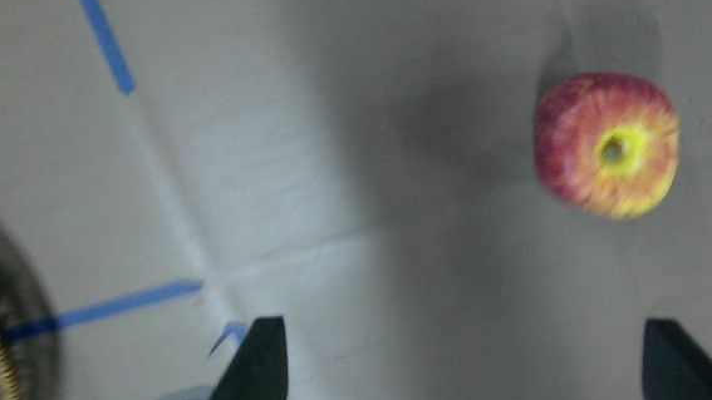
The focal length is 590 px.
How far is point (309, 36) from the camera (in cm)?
30.3
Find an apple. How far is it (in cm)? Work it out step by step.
Position in the image: (605, 126)
Edges: (533, 143), (677, 148)
Apparent span = √((677 - 533)² + (148 - 143)²) = 144 px
Actual span ≈ 6.2 cm
Depth = focal length × actual span / apparent span = 590 × 6.2 / 144 = 25.4 cm
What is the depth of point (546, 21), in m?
0.300
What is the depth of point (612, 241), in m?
0.334
